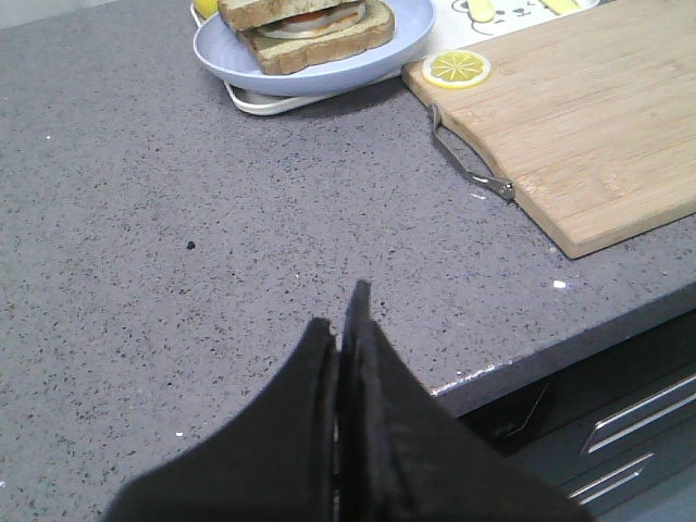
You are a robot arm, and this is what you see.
- Guess how far the spot at (125, 65) is from the lens. Give it in centimetres. Format: JSON
- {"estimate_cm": 56.2}
- how far between the spot at (659, 198) and the spot at (415, 120)
Give it in centimetres. Format: JSON
- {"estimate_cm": 19.0}
- Camera-to-spot at (470, 148) range? Give it in centimetres. Format: JSON
- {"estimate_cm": 40.2}
- Range to the spot at (659, 198)? Give it in centimetres. Format: JSON
- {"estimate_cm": 33.7}
- In the actual world, the spot at (464, 485) is how far from the spot at (320, 347)? Give it in centimetres. Format: JSON
- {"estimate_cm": 4.9}
- Quick one: depth of the spot at (464, 485)? Give it in centimetres. Format: JSON
- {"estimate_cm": 6.1}
